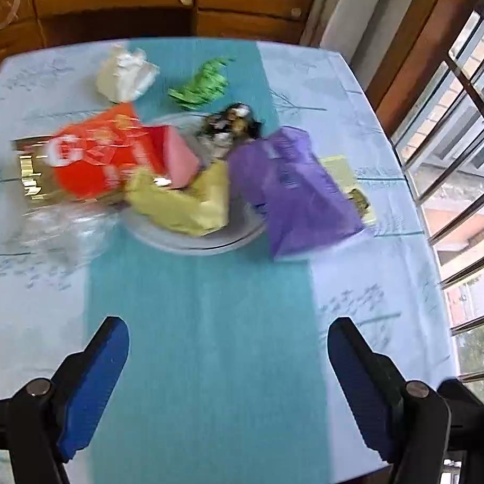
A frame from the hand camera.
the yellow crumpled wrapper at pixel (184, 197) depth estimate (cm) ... 30
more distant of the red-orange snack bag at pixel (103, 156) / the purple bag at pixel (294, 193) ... red-orange snack bag
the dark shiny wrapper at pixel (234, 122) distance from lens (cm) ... 35
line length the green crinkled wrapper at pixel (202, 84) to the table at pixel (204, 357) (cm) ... 32
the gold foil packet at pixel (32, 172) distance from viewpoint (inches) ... 12
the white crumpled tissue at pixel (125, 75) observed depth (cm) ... 37
